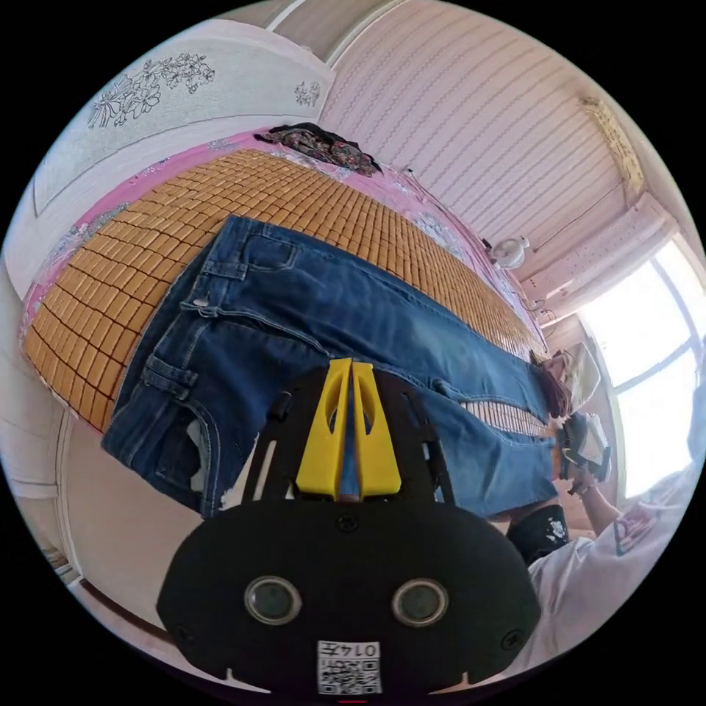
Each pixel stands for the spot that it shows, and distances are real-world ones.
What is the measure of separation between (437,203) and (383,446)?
1.968 metres

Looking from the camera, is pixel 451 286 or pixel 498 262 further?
pixel 498 262

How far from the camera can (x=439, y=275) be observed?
2.110ft

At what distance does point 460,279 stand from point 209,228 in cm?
85.0

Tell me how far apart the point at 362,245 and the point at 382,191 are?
62.0 cm

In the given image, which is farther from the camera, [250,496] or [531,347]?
[531,347]

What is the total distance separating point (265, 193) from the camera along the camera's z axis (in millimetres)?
404

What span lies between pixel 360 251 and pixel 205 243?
1.137 ft

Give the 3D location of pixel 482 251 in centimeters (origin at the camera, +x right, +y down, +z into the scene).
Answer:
(98.2, -84.6, 131.1)

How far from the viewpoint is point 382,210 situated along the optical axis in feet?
2.185

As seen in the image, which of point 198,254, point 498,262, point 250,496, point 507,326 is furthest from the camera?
point 498,262

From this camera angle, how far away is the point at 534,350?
1030 millimetres

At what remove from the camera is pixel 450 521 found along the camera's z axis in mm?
44

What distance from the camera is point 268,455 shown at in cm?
6.7

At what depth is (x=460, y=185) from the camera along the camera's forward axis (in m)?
1.437

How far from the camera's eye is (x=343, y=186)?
62.5 centimetres

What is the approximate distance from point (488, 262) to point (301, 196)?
1415 millimetres

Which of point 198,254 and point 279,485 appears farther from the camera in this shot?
point 198,254

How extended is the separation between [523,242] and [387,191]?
1143mm

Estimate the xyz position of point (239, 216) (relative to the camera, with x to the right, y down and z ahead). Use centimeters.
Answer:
(-25.1, -30.6, 33.6)

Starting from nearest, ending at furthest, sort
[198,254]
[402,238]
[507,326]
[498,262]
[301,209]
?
[198,254] < [301,209] < [402,238] < [507,326] < [498,262]

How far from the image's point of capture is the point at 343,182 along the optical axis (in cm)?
65.4

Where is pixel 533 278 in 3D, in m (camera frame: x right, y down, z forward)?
(2.391, -1.110, 2.059)
